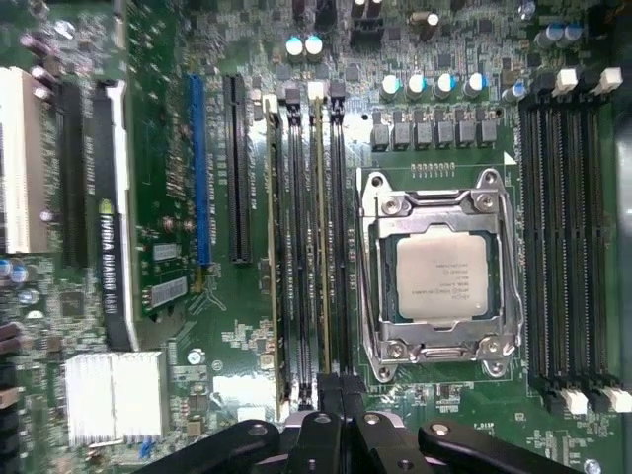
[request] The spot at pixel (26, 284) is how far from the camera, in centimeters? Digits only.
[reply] 19.4
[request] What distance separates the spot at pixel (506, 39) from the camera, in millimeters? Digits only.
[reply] 192
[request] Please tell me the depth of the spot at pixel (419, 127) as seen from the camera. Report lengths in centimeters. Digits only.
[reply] 18.7
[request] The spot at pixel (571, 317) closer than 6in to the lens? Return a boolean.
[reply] false
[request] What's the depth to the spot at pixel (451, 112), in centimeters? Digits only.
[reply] 19.2
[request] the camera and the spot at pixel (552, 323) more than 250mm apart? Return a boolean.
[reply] false
